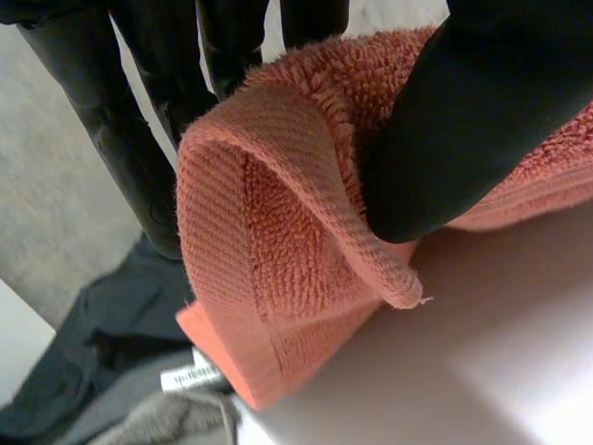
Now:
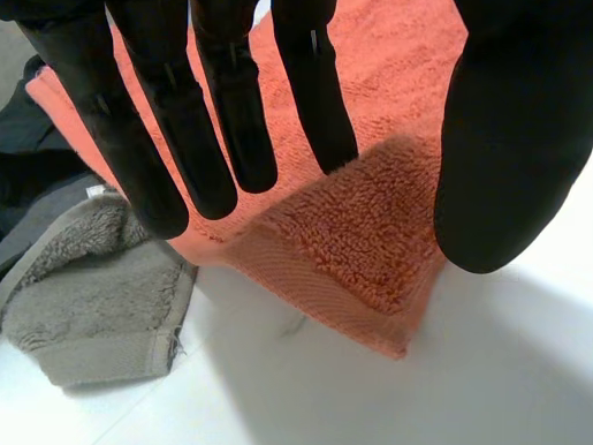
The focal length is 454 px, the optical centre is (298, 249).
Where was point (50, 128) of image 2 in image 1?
[146, 307]
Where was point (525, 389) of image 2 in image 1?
out of view
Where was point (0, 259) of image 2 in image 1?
[87, 426]
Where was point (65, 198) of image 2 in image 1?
[144, 381]
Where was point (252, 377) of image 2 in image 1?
out of view
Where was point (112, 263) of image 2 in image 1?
out of view
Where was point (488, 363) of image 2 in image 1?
out of view
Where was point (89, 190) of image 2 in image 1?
[163, 381]
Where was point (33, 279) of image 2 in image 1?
out of view
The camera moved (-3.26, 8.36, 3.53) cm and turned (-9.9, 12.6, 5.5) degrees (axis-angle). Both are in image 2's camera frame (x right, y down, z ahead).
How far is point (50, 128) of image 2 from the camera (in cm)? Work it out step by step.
In image 1: (146, 307)
Lens distortion: small
Without the rotation = (146, 307) rotated by (9.9, -12.6, -5.5) degrees = (30, 251)
Parallax in y = 251 − 128 = 123 px
Pixels from centre = 251 − 249 = 2 px
Depth = (focal length × move down − pixels from centre × move ahead) / parallax = (454 × 8.36 − 2 × 3.53) / 123 = (3795.44 − 7.06) / 123 = 3788.38 / 123 = 30.8 cm
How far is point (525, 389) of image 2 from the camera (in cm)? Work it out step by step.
In image 1: out of view, so can't triangulate
Depth ≈ 13.0 cm
